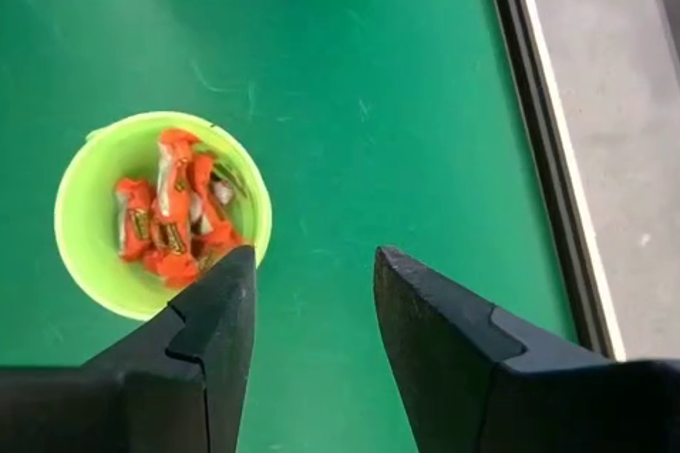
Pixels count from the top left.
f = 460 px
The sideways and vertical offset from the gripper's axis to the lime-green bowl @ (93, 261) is 15 cm to the left and 11 cm down.
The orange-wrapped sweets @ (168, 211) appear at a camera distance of 36 cm.
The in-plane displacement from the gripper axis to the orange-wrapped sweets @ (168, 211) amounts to 10 cm to the left and 8 cm down.
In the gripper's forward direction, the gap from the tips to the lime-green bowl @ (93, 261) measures 21 cm.
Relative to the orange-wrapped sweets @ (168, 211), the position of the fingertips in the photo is lower.
